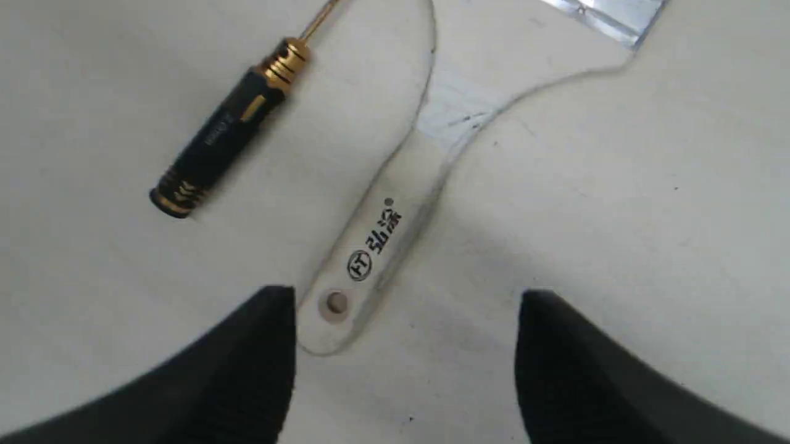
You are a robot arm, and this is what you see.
In a horizontally mirrored copy of this shot, the paintbrush at (376, 240) sits on which side of the screwdriver at (216, 135), right or left? Left
Which side of the screwdriver at (216, 135), right or left from the camera's view, is nearer to the paintbrush at (376, 240) for a hand to reach in? Right
